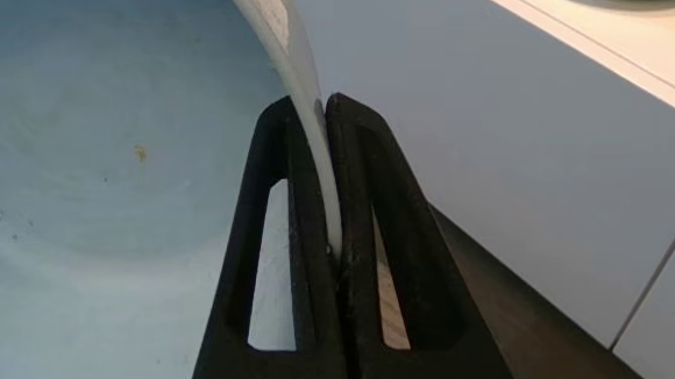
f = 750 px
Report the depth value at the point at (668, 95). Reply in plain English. Roughly 22.8 in.
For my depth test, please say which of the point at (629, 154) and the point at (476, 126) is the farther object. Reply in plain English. The point at (476, 126) is deeper.
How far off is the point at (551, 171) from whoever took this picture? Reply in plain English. Approximately 27.8 in.
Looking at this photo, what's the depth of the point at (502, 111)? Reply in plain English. Depth: 27.9 in.
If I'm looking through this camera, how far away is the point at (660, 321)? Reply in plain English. 27.6 in from the camera.
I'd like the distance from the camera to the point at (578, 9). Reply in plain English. The camera is 25.2 in from the point at (578, 9).
